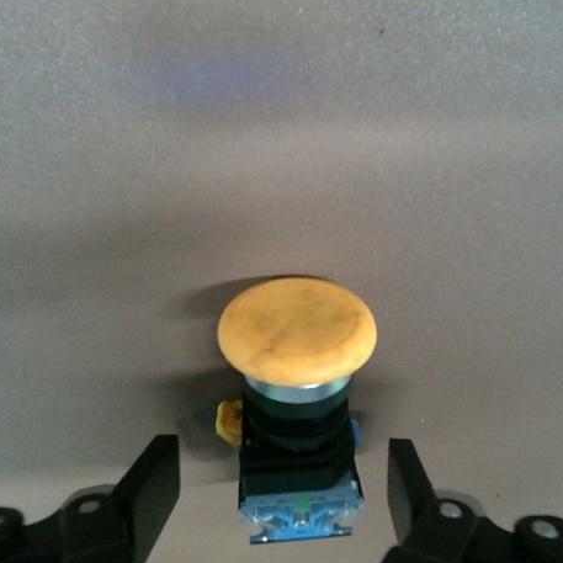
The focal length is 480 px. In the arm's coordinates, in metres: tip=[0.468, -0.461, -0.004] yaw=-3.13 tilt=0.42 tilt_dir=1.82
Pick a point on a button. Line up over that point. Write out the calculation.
Button: pixel (298, 407)
Going straight down, the gripper lands at: (283, 475)
Error right in the picture: about 0.006 m
Error up in the picture: about 0.050 m
Picture right, in the arm's axes = (cos(yaw), sin(yaw)) = (cos(-3.13), sin(-3.13)) = (-1.000, -0.012)
Picture up, in the arm's axes = (-sin(yaw), cos(yaw)) = (0.012, -1.000)
Move = error right * picture right + error up * picture up = 0.006 * (-1.000, -0.012) + 0.050 * (0.012, -1.000) = (-0.005, -0.050) m
Target = tip + move = (0.468, -0.461) + (-0.005, -0.050) = (0.463, -0.511) m
Length of the move = sqrt((-0.005)^2 + (-0.050)^2) = 0.050 m
Lined up before moving (within 0.02 m)? 0.050 >= 0.02, so no
